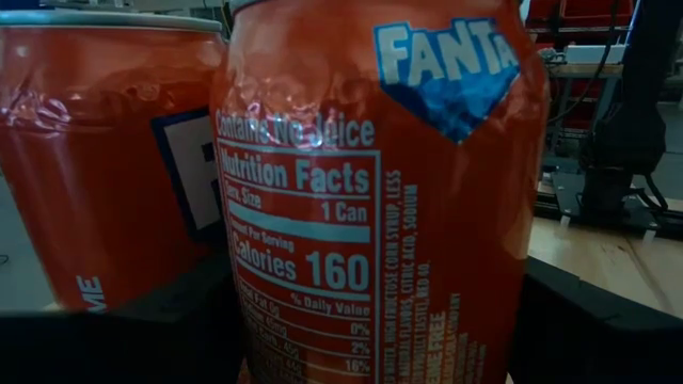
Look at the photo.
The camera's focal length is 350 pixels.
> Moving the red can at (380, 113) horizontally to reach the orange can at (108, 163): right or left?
left
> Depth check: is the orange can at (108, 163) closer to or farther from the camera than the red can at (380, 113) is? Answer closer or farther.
farther
